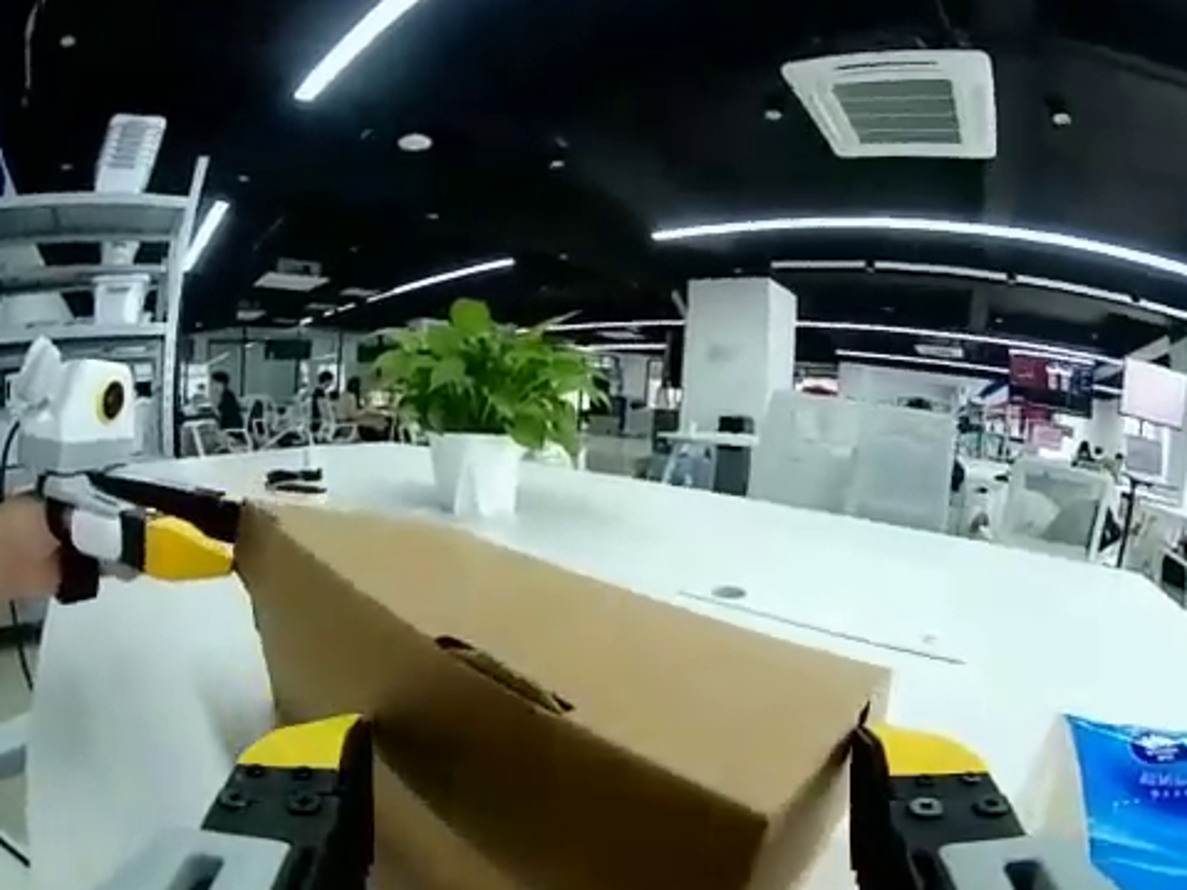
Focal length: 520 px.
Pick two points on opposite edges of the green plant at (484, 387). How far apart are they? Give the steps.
Actual span ≈ 17.5 cm
Edges: (466, 432), (509, 326)
Span in the image = √((509 − 466)² + (432 − 326)²) = 114 px
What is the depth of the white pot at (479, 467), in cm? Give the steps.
Actual span ≈ 13.2 cm
Edges: (434, 475), (516, 475)
Span in the image = 516 − 434 = 82 px
Depth = focal length × actual span / span in the image = 520 × 13.2 / 82 = 83.7 cm
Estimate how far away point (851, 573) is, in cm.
60.6
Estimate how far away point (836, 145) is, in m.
2.117
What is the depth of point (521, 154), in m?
2.967
